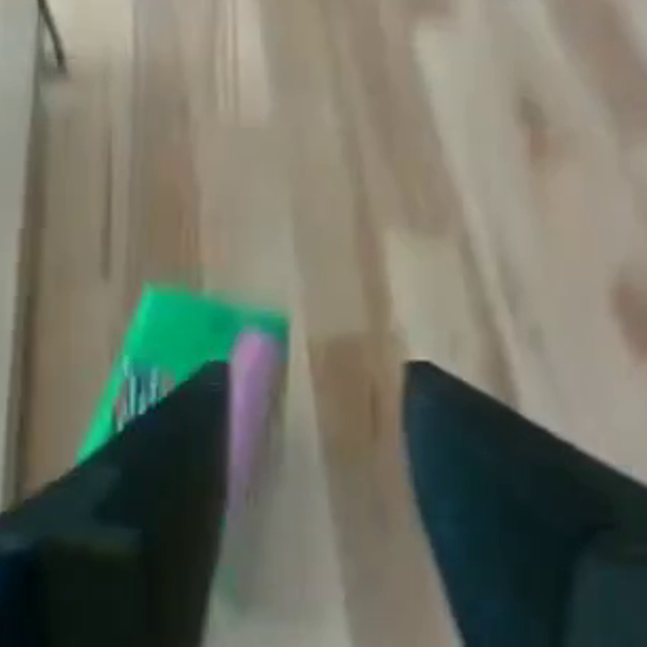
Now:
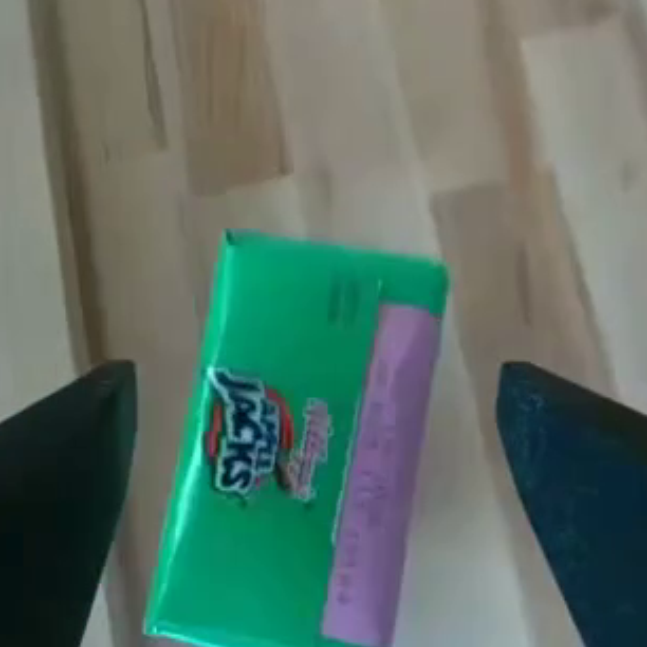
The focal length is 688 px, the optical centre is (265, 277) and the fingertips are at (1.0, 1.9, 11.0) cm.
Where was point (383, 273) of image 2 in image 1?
[252, 316]
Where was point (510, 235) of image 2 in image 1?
[368, 378]
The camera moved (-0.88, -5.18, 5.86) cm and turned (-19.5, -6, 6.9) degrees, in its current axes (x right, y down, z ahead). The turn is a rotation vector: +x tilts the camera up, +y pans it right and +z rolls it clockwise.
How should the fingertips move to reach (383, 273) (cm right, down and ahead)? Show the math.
In image 1: (252, 316)
Lens distortion: small
With the camera's turn undone = (252, 316) rotated by (19.5, 6, -6.9) degrees = (316, 73)
Parallax in y = 73 - 273 = -200 px
Pixels from centre = 73 - 277 = -204 px
Depth = (focal length * move down - pixels from centre * move ahead) / parallax = (688 * (-5.18) - (-204) * 5.86) / (-200) = (-3563.84 - (-1195.44)) / (-200) = -2368.4 / (-200) = 11.8 cm
Right of the camera = (x - centre x) * depth / focal length = (383 - 265) * 11.8 / 688 = 2.0 cm
Down from the camera = (y - centre y) * depth / focal length = (273 - 277) * 11.8 / 688 = -0.1 cm
Offset = (right, down, depth) - fingertips = (2.0, -0.1, 11.8) - (1.0, 1.9, 11.0) = (1.0, -2.0, 0.8) cm
Would closing now pinch that exact spot? maybe
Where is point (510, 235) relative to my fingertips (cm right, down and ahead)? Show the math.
In image 1: (368, 378)
Lens distortion: small
With the camera's turn undone = (368, 378) rotated by (19.5, 6, -6.9) degrees = (443, 123)
Parallax in y = 123 - 235 = -112 px
Pixels from centre = 123 - 277 = -154 px
Depth = (focal length * move down - pixels from centre * move ahead) / parallax = (688 * (-5.18) - (-154) * 5.86) / (-112) = (-3563.84 - (-902.44)) / (-112) = -2661.4 / (-112) = 23.8 cm
Right of the camera = (x - centre x) * depth / focal length = (510 - 265) * 23.8 / 688 = 8.5 cm
Down from the camera = (y - centre y) * depth / focal length = (235 - 277) * 23.8 / 688 = -1.5 cm
Offset = (right, down, depth) - fingertips = (8.5, -1.5, 23.8) - (1.0, 1.9, 11.0) = (7.5, -3.4, 12.8) cm
Would closing now pinch that exact spot? no
